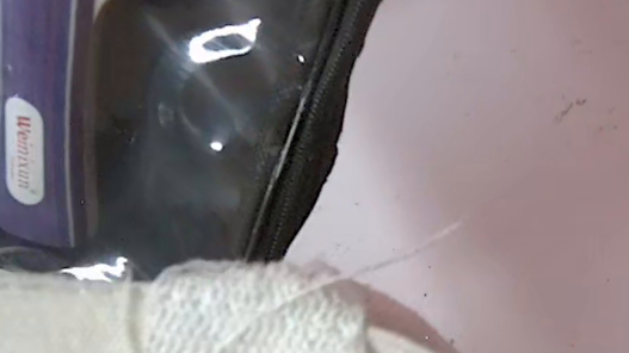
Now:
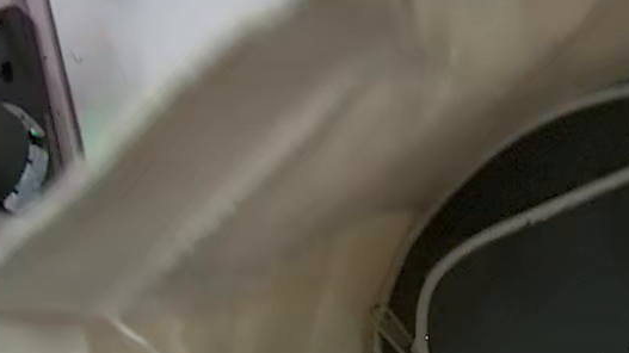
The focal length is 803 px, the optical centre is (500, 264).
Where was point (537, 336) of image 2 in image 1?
out of view
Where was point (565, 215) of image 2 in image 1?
out of view
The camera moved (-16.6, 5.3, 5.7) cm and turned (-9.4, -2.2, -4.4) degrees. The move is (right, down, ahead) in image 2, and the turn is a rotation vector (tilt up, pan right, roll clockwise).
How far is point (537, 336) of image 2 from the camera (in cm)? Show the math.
Same point in image 1: out of view, so can't triangulate
Depth: about 29.0 cm
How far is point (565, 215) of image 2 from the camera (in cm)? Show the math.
Same point in image 1: out of view, so can't triangulate
Depth: about 29.7 cm
